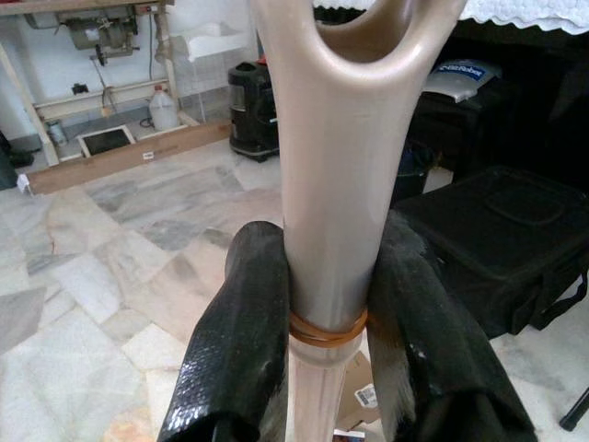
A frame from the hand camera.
Prompt: Estimate depth: the point at (35, 308). [inches] Format: JSON
Response: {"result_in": 43.3}

Prompt: Find which of the point at (398, 143) and the point at (479, 202) lies farther from the camera. Format: JSON
Response: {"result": "point at (479, 202)"}

Prompt: Where along the depth axis is the point at (330, 402), counting from the camera? [inches] Format: JSON
Response: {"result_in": 5.3}

Prompt: how far away is the point at (398, 143) from the point at (351, 311)
[inches] Format: JSON
Response: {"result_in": 1.6}

Prompt: Range to the point at (35, 293)? [inches] Format: JSON
Response: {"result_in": 45.3}

Prompt: Distance of the point at (366, 201) from the lens? [inches] Format: JSON
Response: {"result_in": 2.7}

